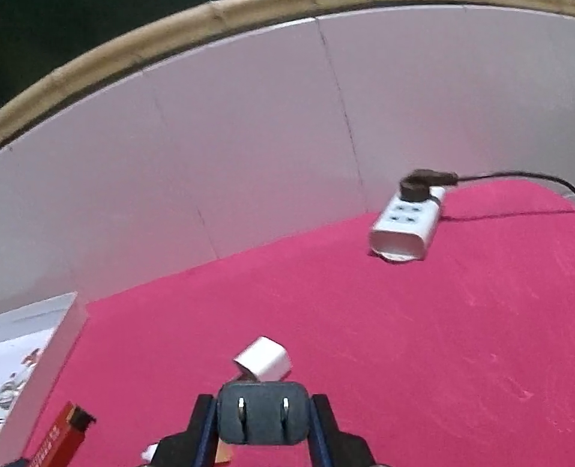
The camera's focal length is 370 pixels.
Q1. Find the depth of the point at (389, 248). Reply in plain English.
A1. In camera coordinates, the point at (389, 248) has a depth of 35.2 centimeters.

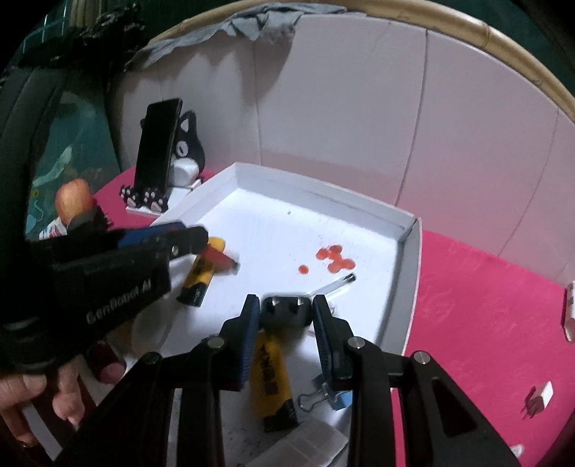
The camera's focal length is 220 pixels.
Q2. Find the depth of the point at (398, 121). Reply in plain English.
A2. In camera coordinates, the point at (398, 121) has a depth of 19.3 centimeters.

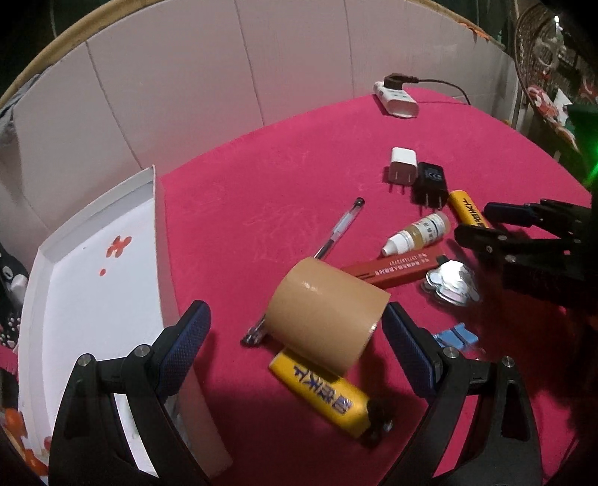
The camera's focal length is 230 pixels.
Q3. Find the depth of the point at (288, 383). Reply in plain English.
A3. In camera coordinates, the point at (288, 383) has a depth of 11.3 centimeters.

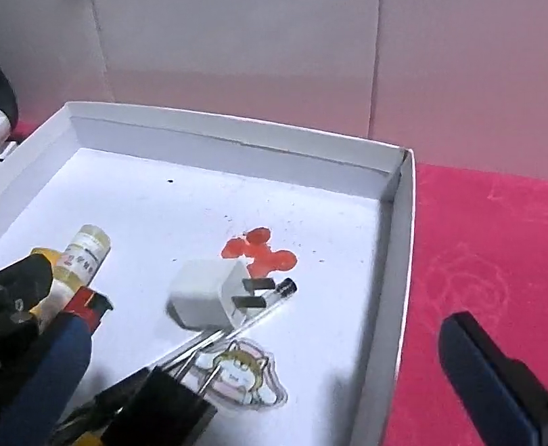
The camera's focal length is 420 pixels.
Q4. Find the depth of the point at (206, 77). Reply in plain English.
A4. In camera coordinates, the point at (206, 77) has a depth of 27.5 centimeters.

